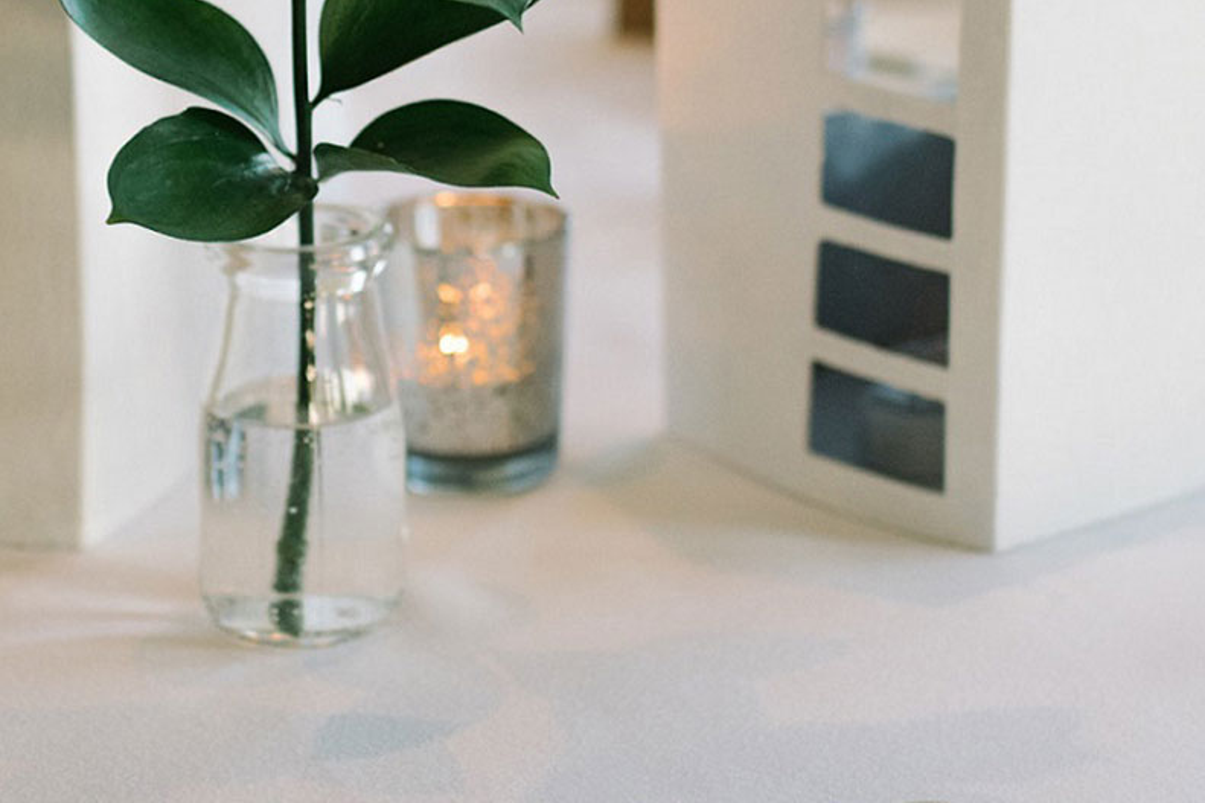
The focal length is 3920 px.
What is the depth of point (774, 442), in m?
0.99
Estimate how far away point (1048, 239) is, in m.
0.93
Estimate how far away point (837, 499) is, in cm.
97.1
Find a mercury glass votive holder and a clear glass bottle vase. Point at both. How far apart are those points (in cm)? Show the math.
Mercury glass votive holder: pixel (477, 340), depth: about 96.9 cm
Clear glass bottle vase: pixel (306, 439), depth: about 89.0 cm
Difference across the image: about 4.0 cm
Depth difference = 96.9 - 89.0 = 7.9 cm
Distance = sqrt(difference across the image^2 + depth difference^2) = sqrt(4.0^2 + 7.9^2) = 8.9 cm
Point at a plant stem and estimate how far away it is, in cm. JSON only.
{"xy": [306, 162], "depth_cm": 87.3}
